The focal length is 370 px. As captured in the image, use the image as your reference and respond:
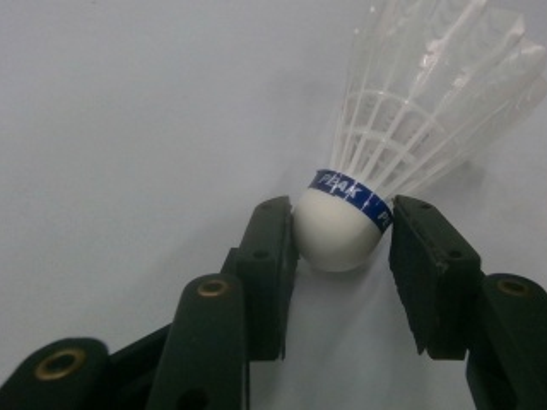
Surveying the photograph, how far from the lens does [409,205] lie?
0.283ft

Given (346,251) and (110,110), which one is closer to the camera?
(346,251)

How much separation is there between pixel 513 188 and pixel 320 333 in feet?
0.316

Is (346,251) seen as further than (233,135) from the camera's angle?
No

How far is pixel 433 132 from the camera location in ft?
0.286

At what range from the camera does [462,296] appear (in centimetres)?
6.7

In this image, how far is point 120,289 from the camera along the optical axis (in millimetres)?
104

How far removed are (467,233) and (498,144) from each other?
50mm

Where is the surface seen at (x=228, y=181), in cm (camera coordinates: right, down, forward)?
(-1.5, -0.8, 12.5)

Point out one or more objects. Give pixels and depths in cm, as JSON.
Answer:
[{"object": "shuttlecock", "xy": [387, 161], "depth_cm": 8.8}]

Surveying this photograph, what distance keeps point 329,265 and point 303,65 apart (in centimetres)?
9.9

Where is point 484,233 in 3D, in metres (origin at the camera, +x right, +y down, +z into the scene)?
(0.074, 0.010, 0.124)

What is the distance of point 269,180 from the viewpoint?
0.127m

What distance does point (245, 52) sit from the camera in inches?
6.29

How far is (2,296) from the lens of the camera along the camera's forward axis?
101 mm

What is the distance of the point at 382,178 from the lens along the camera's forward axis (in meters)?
0.088
